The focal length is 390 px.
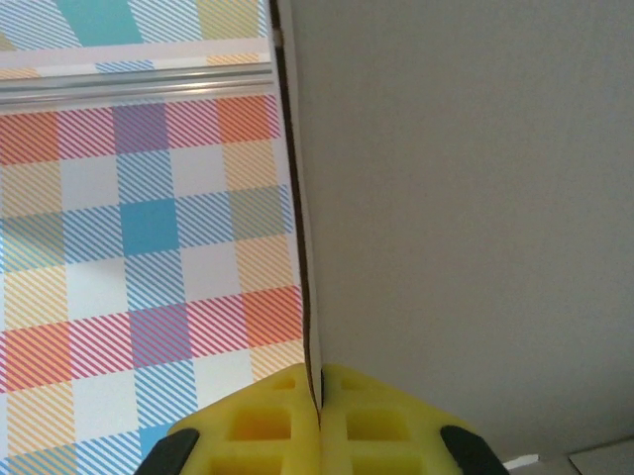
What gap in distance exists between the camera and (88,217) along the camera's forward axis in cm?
62.2

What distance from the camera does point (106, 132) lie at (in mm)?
652

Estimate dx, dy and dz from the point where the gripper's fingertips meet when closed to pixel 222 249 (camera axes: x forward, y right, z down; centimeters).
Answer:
(54.7, -14.9, -1.7)

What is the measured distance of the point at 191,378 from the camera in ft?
1.950

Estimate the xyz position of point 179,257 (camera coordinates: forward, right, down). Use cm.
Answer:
(62.8, -21.4, 3.1)

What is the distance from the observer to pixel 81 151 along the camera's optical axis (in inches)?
25.20

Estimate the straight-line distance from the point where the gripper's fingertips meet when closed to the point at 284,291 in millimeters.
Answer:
550

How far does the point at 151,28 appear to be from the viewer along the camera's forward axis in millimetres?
566

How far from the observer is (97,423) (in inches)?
22.29

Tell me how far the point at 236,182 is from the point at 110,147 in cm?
21.7

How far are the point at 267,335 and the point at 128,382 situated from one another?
8.62 inches

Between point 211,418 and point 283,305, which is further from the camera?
point 283,305

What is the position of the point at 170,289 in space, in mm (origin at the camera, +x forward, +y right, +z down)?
(617, -225, 80)

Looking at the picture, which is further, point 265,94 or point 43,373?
point 265,94

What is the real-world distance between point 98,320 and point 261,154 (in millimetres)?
372

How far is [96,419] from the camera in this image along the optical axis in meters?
0.567

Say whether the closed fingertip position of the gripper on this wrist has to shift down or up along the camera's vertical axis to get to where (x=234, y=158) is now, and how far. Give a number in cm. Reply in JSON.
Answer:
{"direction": "up", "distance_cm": 17.4}

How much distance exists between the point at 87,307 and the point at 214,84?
0.425m

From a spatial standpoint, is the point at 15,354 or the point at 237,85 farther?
the point at 237,85

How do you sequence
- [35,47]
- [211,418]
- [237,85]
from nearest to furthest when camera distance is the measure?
[211,418] < [35,47] < [237,85]

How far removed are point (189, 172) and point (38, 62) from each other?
0.900ft

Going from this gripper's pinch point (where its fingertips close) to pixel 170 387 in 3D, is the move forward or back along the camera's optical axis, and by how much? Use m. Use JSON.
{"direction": "forward", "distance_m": 0.495}

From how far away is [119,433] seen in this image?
56.7 centimetres

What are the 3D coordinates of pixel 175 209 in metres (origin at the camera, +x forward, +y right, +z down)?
(0.643, -0.226, -0.049)

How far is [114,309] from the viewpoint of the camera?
600mm

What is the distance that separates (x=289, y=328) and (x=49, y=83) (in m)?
0.558

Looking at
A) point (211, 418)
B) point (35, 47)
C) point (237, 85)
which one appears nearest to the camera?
point (211, 418)
